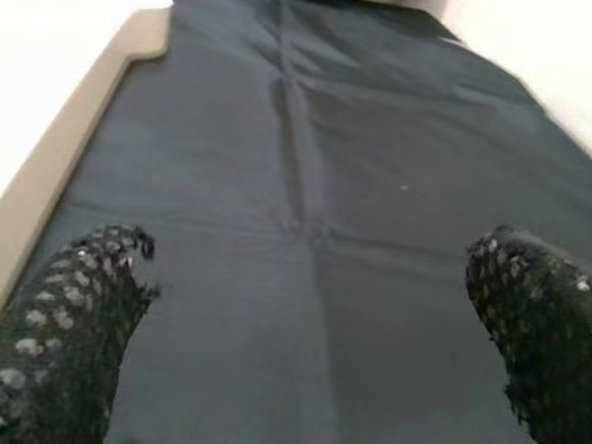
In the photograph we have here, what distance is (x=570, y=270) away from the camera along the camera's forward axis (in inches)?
3.23

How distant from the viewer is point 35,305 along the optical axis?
0.068 m

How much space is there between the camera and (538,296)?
83 millimetres

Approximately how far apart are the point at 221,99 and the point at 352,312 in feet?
0.732

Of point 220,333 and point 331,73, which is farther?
point 331,73

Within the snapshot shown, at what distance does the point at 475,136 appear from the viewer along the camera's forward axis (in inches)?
17.84

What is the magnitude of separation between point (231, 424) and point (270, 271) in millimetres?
84

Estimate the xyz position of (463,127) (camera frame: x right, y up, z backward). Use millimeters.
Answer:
(144, 82, -465)

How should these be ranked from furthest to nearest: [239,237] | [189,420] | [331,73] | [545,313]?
[331,73] > [239,237] > [189,420] > [545,313]

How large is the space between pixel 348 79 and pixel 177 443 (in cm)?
39.9

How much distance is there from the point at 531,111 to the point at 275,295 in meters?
0.399

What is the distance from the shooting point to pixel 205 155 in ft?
1.056

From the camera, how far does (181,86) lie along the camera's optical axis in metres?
0.397

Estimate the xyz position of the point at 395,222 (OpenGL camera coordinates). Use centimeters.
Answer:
(5.7, 0.0, -30.8)

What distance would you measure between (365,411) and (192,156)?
0.185 m

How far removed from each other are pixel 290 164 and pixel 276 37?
0.865ft

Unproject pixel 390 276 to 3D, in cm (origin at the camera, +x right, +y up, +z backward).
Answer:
(4.6, -2.6, -26.2)

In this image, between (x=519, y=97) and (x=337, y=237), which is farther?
(x=519, y=97)

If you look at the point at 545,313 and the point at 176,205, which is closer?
the point at 545,313

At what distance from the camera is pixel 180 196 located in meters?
0.278

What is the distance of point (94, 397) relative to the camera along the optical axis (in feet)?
0.231

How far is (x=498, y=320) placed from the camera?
9.2 centimetres

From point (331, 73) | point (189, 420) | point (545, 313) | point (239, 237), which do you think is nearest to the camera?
point (545, 313)
